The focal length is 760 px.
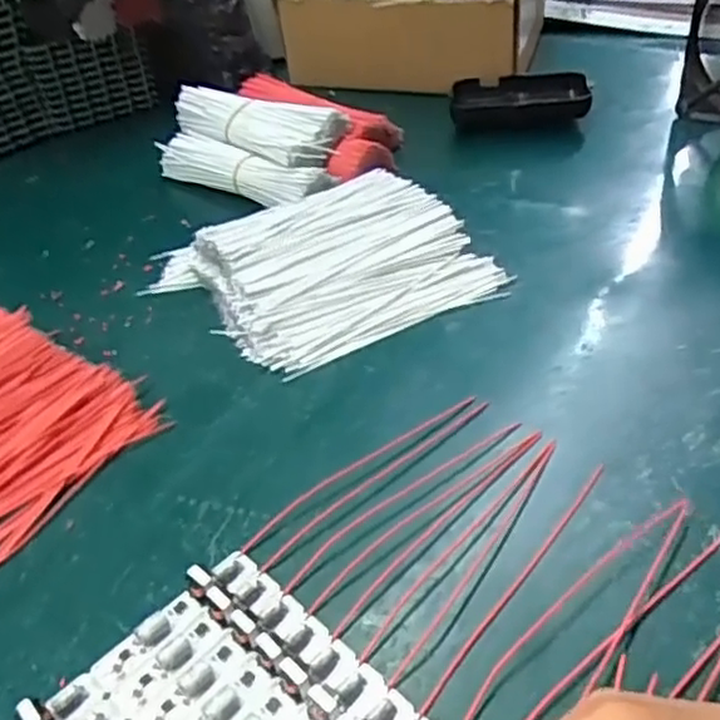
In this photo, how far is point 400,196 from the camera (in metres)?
0.50

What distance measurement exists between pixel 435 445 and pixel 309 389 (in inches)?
3.24

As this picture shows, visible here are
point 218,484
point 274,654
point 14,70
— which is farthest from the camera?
point 14,70

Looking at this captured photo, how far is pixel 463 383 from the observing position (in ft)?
1.30

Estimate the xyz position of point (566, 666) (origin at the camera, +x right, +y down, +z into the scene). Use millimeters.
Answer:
(77, 114, 282)

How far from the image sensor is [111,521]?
355 mm

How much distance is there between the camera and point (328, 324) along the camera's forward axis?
0.44m

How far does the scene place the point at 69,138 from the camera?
0.70m

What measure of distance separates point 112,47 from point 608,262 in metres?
0.49

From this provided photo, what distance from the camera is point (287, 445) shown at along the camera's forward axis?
0.38m

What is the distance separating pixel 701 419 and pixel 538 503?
3.71 inches

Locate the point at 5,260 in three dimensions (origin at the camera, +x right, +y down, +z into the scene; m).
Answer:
(-0.253, -0.071, 0.544)

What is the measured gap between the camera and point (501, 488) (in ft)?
1.13

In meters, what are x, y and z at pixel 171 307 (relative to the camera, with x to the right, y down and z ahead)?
(-0.120, -0.033, 0.484)

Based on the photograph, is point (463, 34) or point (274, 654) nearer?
point (274, 654)

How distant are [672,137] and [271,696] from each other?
0.51 meters

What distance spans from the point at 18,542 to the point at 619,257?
0.37 meters

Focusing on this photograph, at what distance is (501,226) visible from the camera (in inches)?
20.00

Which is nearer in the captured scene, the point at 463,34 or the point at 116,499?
the point at 116,499

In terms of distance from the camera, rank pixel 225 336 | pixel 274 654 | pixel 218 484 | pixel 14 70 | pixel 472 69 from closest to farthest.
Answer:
1. pixel 274 654
2. pixel 218 484
3. pixel 225 336
4. pixel 14 70
5. pixel 472 69

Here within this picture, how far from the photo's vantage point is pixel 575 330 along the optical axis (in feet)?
1.39

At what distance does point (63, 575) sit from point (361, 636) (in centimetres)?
13.7
